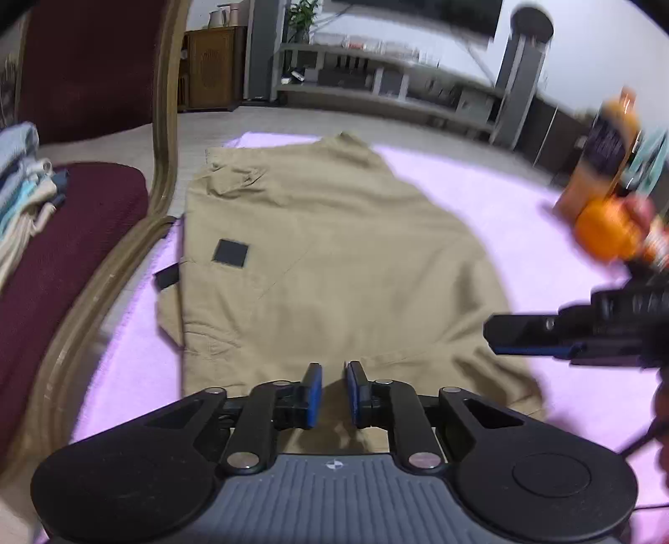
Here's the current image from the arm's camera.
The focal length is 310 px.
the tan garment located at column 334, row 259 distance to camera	10.9in
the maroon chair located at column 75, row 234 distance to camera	8.1in
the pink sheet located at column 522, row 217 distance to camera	16.2in
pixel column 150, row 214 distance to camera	11.9in
